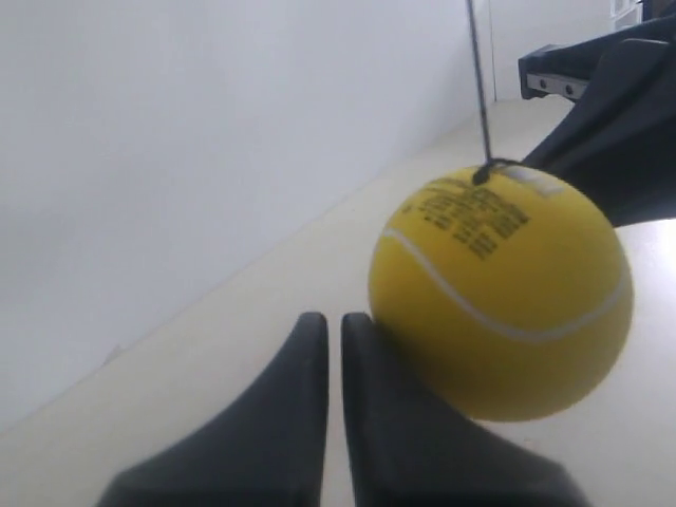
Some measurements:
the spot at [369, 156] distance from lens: 76 cm
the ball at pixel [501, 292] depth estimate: 10 cm
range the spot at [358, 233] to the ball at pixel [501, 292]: 55 cm
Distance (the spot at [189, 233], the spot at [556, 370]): 49 cm
